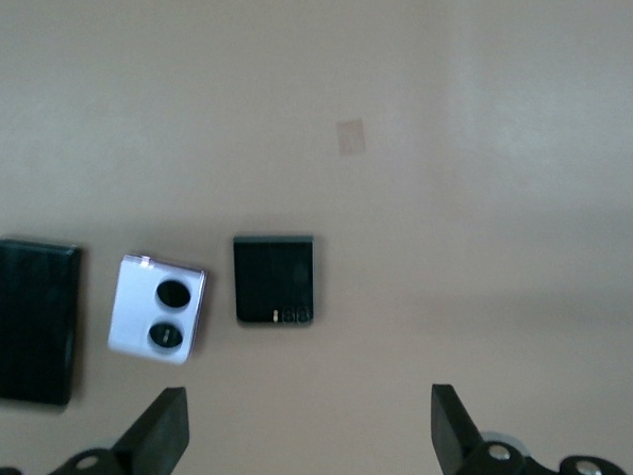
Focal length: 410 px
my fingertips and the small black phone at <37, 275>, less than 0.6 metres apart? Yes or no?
Yes.
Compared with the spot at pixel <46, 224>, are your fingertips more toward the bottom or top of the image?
Bottom.
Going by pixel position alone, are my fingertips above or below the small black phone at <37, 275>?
Below.
